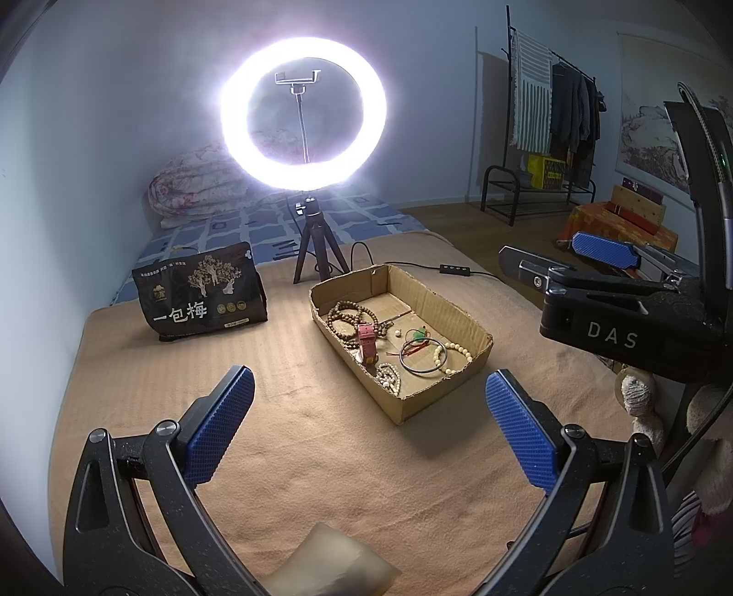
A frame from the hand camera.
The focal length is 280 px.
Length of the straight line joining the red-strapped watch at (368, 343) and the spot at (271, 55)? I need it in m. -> Around 0.453m.
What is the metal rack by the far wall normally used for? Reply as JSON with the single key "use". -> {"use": "hanging clothes"}
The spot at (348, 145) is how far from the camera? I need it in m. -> Around 0.418m.
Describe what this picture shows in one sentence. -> A robotic gripper's blue-padded fingers face a bed with a tan blanket, on which sit a cardboard box of bracelets and other jewellery, a black snack bag and a lit ring light on a tripod.
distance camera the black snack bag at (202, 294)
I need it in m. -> Around 0.432m.
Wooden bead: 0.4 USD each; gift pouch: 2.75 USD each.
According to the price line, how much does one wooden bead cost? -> One wooden bead costs 0.4 USD.
